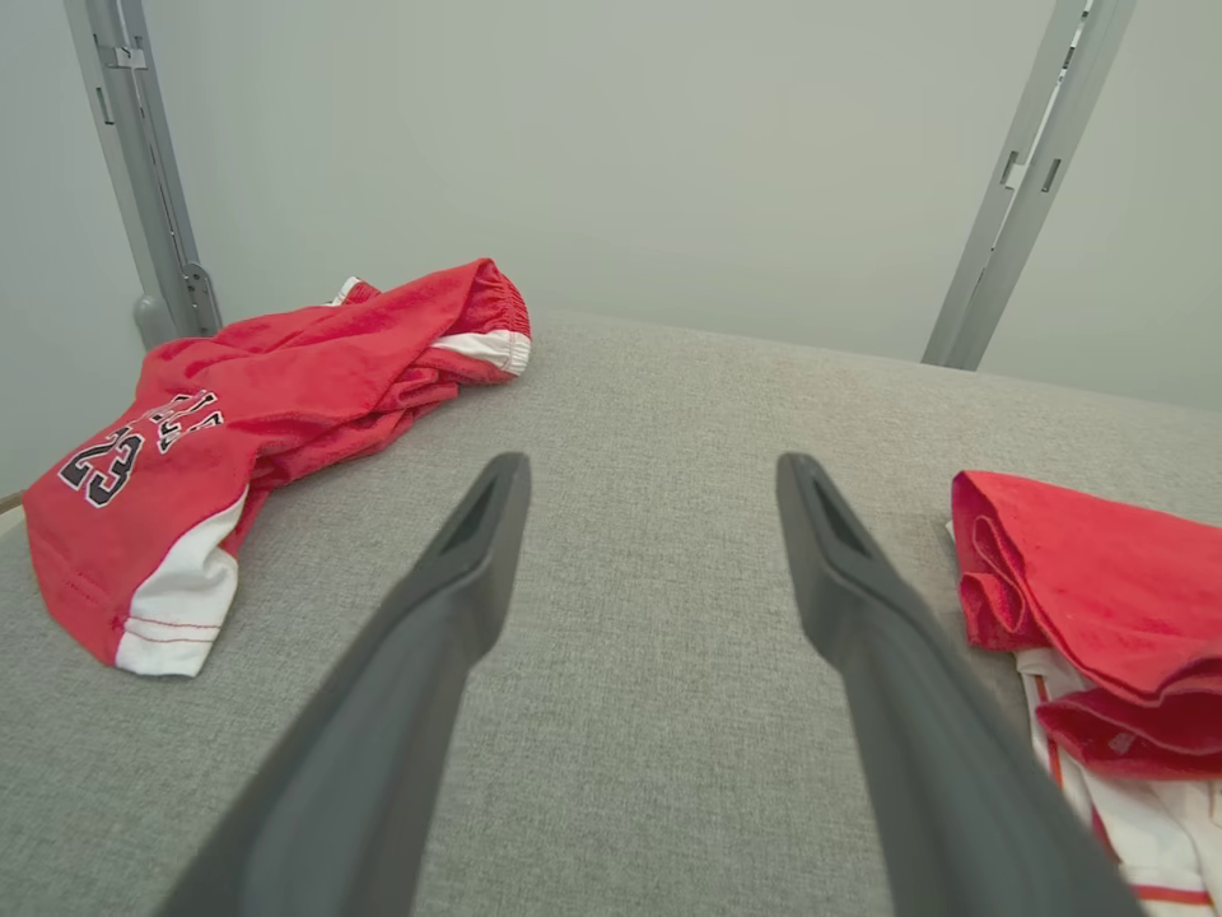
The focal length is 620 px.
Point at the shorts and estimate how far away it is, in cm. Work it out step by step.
Location: (242, 408)
Endpoints: (55, 621), (433, 272)
Apparent size = sqrt((433 - 55)**2 + (621 - 272)**2) = 514 px
Physical size ~ 23.2 cm
Depth = focal length * physical size / apparent size = 620 * 23.2 / 514 = 28.0 cm
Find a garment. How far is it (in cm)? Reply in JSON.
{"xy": [1184, 610], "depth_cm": 21.9}
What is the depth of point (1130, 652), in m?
0.194
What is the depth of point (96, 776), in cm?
18.0
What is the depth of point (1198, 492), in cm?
34.7
